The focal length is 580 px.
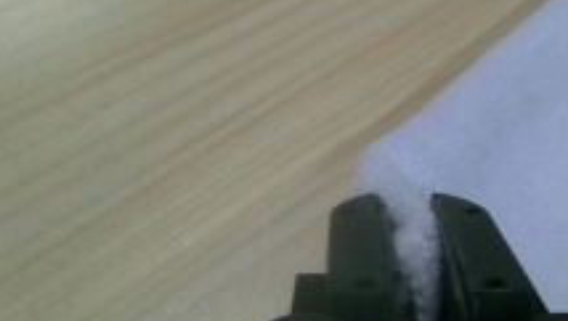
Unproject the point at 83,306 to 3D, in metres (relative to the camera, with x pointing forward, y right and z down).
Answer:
(0.108, -0.036, 0.027)

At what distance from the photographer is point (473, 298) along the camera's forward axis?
71 millimetres

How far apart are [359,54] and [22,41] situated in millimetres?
80

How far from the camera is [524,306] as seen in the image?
0.07 meters

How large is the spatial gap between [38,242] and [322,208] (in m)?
0.06

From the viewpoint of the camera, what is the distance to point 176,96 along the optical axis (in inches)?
5.41

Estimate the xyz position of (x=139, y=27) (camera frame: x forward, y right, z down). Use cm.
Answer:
(14.8, -3.5, -3.2)

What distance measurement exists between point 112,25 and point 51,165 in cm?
4.1

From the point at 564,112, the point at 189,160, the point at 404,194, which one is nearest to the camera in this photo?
the point at 404,194

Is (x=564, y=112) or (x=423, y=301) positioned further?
(x=564, y=112)

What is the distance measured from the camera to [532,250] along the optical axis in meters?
0.11

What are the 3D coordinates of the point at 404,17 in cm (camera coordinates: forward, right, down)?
(16.5, 3.5, -4.1)

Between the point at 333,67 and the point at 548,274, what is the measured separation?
7.4cm

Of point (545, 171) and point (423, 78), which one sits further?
point (423, 78)

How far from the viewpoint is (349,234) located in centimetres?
9.0

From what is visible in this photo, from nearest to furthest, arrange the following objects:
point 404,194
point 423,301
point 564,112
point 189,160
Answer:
point 423,301 → point 404,194 → point 189,160 → point 564,112

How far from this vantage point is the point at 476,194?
4.73 inches

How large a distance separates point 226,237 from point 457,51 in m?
0.09

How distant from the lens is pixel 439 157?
0.405 feet

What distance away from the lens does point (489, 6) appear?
0.17 metres

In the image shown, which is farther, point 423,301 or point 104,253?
point 104,253

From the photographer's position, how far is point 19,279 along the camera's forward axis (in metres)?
0.11

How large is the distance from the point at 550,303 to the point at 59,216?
0.10 meters
